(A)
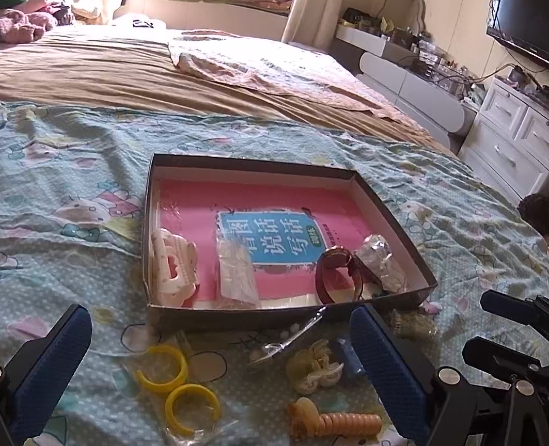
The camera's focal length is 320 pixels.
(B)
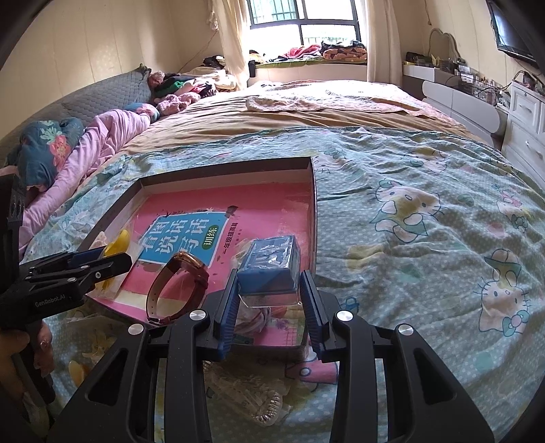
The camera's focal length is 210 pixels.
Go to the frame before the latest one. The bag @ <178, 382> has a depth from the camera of 190 millimeters.
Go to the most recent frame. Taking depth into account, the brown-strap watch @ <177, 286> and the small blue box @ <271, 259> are 120 millimeters apart.
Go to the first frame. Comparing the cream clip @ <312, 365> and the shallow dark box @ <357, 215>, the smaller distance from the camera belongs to the cream clip.
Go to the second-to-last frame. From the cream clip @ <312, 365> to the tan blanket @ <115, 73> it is 808 millimeters.
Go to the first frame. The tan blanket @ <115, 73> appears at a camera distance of 688 millimeters.
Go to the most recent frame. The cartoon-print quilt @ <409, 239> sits 171 millimeters from the camera.
